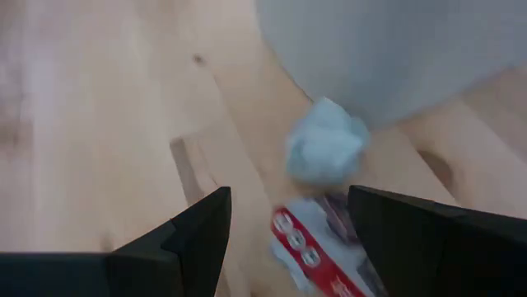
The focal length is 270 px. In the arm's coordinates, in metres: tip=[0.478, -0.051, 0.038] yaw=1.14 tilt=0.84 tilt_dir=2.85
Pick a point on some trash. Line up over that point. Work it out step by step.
Trash: at (327, 147)
Where the gripper would land: (293, 212)
Offset right in the image ≈ 0.017 m
Offset up in the image ≈ 0.022 m
Image right, in the arm's axes = (cos(yaw), sin(yaw)) = (cos(1.14), sin(1.14)) = (0.418, 0.909)
Image up, in the arm's axes = (-sin(yaw), cos(yaw)) = (-0.909, 0.418)
Move = offset right × image right + offset up × image up = 0.017 × (0.418, 0.909) + 0.022 × (-0.909, 0.418) = (-0.013, 0.025) m
Goal = tip + move = (0.478, -0.051) + (-0.013, 0.025) = (0.465, -0.026) m
Length of the move = √((-0.013)² + 0.025²) = 0.028 m
Lined up to begin with (within 0.02 m)? 0.028 ≥ 0.02, so no
